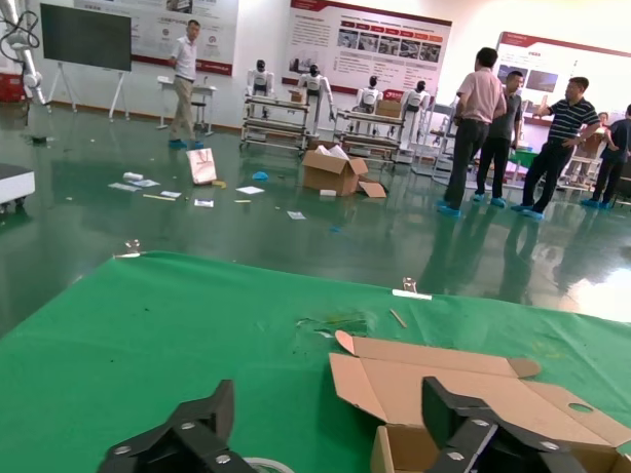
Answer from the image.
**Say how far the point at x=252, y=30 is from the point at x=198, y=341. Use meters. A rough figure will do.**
I get 5.65 metres.

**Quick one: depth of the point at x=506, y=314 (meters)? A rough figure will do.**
Approximately 0.75 metres.

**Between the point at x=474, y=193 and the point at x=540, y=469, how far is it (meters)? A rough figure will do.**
Just about 4.97 metres.

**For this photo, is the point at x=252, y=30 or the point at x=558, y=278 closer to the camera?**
the point at x=558, y=278

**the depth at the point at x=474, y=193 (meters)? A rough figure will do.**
4.70 metres or so.

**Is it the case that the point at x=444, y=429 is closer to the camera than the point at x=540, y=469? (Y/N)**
N.

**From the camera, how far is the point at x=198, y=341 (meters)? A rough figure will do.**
Around 0.55 metres.

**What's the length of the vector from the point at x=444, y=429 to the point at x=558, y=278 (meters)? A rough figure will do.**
Best guess: 3.15 metres.

